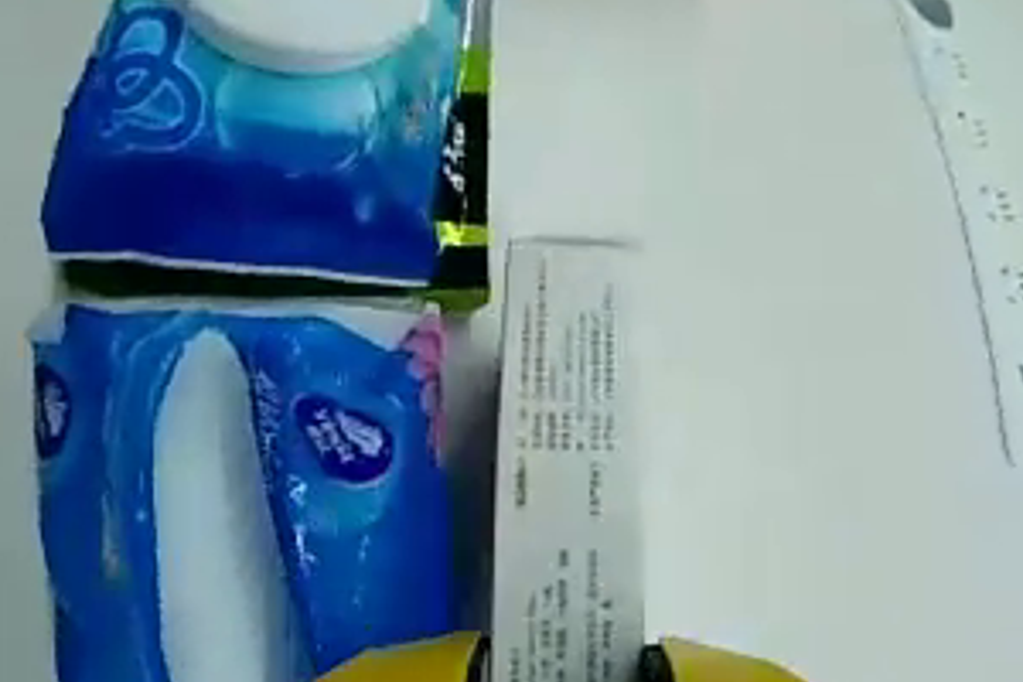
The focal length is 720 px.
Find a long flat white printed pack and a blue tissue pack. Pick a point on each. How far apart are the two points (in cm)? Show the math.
Long flat white printed pack: at (564, 489), depth ≈ 12.3 cm
Blue tissue pack: at (247, 540), depth ≈ 10.5 cm
Difference across the image ≈ 5.2 cm
Depth difference = 12.3 − 10.5 = 1.8 cm
Straight-line distance = √(difference across the image² + depth difference²) = √(5.2² + 1.8²) = 5.5 cm
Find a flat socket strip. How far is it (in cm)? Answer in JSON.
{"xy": [980, 233], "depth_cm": 29.6}
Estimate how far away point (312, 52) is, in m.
0.131
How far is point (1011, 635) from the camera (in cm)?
23.5
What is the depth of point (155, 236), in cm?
14.2
